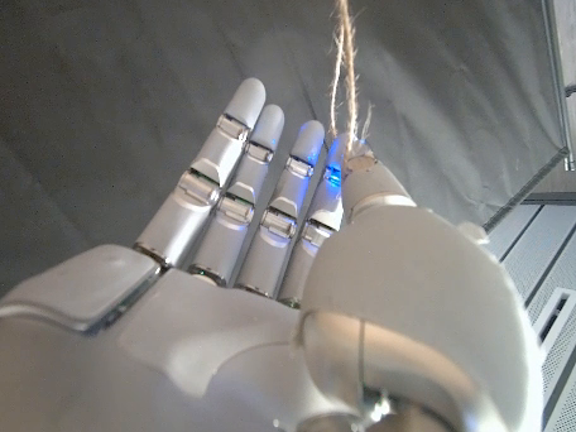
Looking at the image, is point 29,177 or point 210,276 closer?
point 210,276

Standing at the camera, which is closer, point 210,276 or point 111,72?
point 210,276

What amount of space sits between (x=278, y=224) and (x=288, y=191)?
0.02 meters

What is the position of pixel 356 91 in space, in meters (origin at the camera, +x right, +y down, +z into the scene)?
(0.123, -0.208, 0.528)

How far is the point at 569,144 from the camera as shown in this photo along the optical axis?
937 mm

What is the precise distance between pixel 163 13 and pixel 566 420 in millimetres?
1503

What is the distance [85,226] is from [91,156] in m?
0.08

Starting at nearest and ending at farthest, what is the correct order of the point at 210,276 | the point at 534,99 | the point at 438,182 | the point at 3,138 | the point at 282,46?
the point at 210,276
the point at 3,138
the point at 282,46
the point at 438,182
the point at 534,99

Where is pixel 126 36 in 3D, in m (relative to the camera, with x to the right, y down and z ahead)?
(-0.200, -0.205, 0.338)

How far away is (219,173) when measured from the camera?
0.352 feet

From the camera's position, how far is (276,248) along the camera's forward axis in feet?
0.38

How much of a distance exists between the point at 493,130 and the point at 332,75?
51.4 centimetres

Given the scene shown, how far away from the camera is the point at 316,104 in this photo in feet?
1.58

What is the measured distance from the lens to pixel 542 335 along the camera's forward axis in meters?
1.22

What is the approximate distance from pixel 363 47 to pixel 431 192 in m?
0.33

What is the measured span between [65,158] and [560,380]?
5.158 ft

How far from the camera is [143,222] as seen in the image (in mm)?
368

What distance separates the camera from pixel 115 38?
0.33 metres

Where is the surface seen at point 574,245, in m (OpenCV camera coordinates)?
(1.468, 0.146, 1.564)

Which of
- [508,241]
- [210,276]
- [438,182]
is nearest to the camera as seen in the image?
[210,276]

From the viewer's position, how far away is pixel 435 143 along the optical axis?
0.65 m

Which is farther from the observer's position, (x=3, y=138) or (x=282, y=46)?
(x=282, y=46)

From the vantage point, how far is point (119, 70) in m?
0.34
